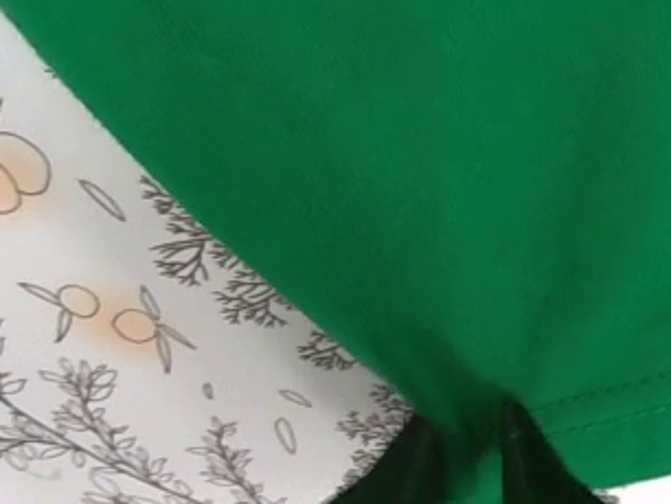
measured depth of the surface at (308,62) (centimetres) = 11
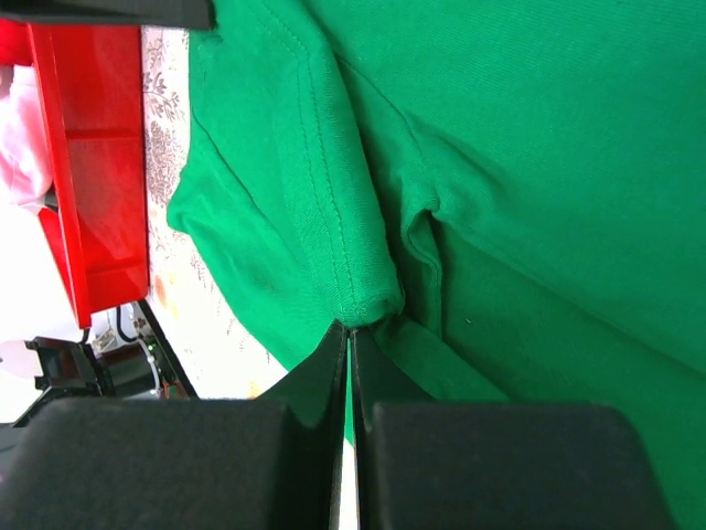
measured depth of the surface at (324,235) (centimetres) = 14
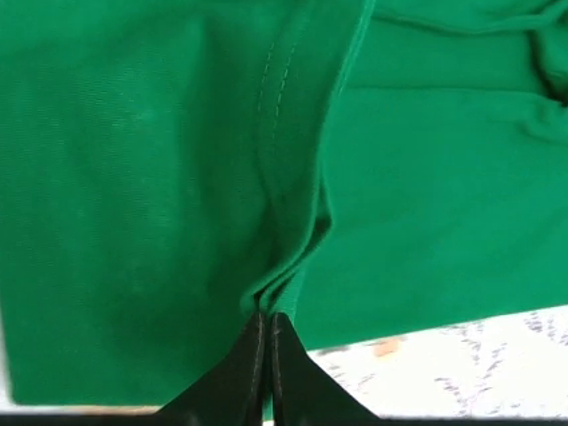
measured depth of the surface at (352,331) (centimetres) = 24
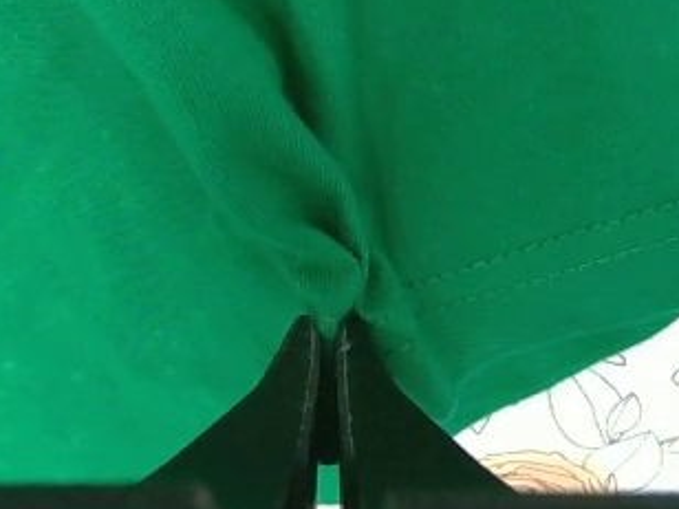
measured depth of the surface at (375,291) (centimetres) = 15
